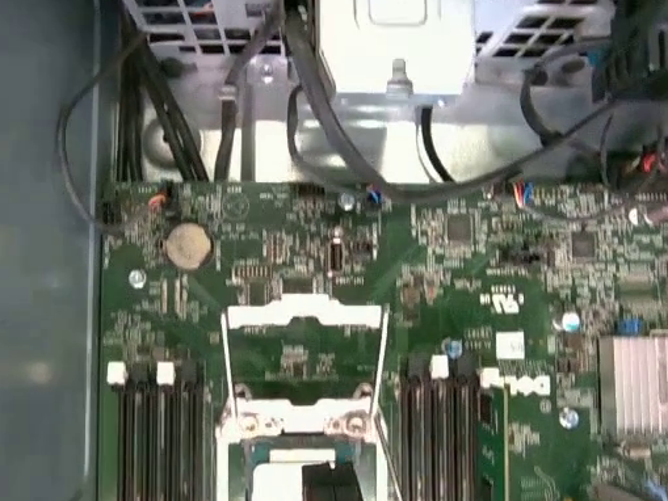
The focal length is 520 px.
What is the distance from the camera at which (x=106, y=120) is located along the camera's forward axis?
243 mm

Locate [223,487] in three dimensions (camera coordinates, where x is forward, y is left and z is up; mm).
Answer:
(221, 48, -104)

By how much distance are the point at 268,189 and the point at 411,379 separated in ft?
0.35

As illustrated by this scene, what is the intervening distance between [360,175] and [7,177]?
0.12 meters

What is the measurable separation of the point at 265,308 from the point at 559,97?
180 millimetres

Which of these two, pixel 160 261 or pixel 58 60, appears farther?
pixel 160 261

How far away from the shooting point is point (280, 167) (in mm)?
253

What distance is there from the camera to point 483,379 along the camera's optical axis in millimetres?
217

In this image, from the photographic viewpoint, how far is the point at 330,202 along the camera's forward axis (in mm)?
240

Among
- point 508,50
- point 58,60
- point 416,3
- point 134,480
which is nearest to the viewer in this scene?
point 416,3

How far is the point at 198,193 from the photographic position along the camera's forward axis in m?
0.23

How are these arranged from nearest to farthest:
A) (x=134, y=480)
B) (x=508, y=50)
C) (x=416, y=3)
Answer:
(x=416, y=3), (x=134, y=480), (x=508, y=50)

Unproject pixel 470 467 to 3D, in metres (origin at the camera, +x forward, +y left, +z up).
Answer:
(0.227, -0.060, -0.095)

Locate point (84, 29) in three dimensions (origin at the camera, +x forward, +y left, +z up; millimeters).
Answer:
(219, 107, 95)

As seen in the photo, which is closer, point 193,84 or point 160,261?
point 160,261

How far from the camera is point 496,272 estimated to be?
24.3 centimetres

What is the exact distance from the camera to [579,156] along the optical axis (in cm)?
26.4

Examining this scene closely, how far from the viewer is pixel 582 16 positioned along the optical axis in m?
0.22

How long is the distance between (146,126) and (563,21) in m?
0.19

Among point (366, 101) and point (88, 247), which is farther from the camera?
point (88, 247)

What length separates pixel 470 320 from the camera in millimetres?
239

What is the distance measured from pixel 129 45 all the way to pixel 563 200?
0.21m

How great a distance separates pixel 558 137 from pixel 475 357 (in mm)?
103
